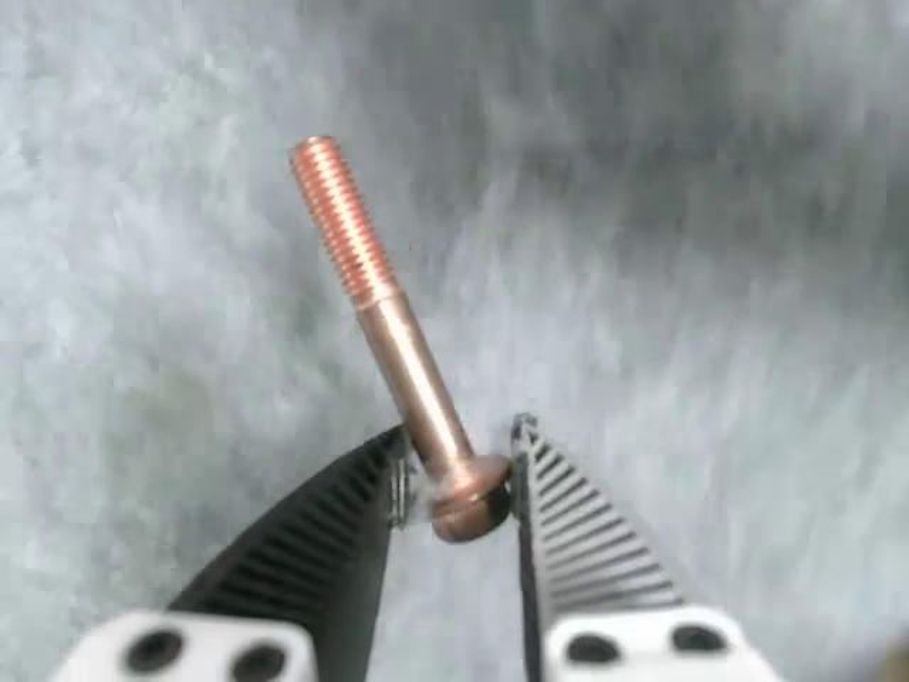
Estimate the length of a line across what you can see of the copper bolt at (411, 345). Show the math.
Real span ≈ 7.9 cm
Opposite edges: (330, 138), (485, 532)
Span in the image = √((485 − 330)² + (532 − 138)²) = 423 px
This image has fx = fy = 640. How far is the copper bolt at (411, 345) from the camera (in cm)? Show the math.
Depth = focal length × real span / span in the image = 640 × 7.9 / 423 = 12.0 cm
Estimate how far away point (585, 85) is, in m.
0.154
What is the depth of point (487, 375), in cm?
18.2
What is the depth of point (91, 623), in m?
0.240
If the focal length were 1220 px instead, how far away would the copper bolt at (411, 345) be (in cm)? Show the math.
Depth = focal length × real span / span in the image = 1220 × 7.9 / 423 = 22.8 cm
